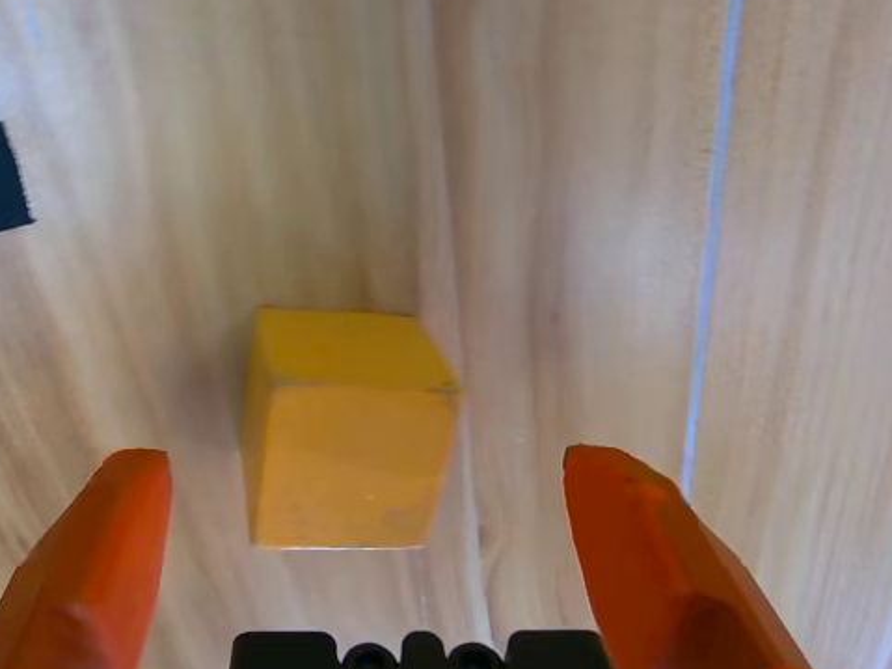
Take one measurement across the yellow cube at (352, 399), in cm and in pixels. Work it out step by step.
Real size: about 5.3 cm
Opposite edges: (345, 547), (357, 314)
Apparent size = sqrt((357 - 345)^2 + (547 - 314)^2) = 233 px
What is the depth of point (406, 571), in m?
0.220
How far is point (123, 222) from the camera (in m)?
0.154
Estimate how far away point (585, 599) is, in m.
0.242
